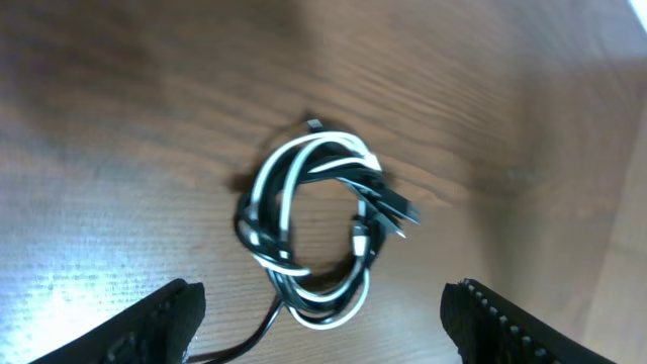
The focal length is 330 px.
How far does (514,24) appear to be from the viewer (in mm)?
330

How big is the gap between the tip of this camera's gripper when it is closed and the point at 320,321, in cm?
14.4

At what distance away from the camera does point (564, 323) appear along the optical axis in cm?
63.0

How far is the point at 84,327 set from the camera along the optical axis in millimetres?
156

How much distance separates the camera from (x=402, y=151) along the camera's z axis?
0.266 meters

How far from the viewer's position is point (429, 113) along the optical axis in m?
0.277

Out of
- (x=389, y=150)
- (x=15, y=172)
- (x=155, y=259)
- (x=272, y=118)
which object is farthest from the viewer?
(x=389, y=150)

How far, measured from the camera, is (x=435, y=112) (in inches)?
11.09

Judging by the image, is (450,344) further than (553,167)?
No

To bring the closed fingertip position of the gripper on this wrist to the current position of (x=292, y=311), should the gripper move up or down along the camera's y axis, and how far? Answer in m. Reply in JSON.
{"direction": "down", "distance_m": 0.052}

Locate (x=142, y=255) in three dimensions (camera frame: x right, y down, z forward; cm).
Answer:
(-9.3, 3.7, 16.6)

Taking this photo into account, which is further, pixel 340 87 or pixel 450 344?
pixel 450 344

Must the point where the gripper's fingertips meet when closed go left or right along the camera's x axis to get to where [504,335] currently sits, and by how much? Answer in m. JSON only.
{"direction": "right", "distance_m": 0.041}

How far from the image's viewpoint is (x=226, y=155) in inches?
7.17

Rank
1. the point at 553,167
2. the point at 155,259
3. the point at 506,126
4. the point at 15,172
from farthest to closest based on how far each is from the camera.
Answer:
the point at 553,167 > the point at 506,126 > the point at 155,259 > the point at 15,172

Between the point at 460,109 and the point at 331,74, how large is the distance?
151mm

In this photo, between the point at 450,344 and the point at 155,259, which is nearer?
the point at 155,259

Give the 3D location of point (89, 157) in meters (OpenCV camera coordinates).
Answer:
(-0.106, -0.011, 0.146)

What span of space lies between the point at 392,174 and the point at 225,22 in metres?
0.161

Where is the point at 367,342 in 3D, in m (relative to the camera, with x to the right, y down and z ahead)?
(0.036, 0.139, 0.285)

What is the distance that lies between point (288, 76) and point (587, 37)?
47.3 cm

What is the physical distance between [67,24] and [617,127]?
798mm

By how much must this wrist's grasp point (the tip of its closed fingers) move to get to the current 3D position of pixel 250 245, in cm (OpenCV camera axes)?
(-3.9, -0.1, 7.8)

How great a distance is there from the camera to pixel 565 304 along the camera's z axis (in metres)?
0.612

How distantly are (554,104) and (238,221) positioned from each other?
43.3cm

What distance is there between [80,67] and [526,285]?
0.560 meters

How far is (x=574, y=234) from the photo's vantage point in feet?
1.861
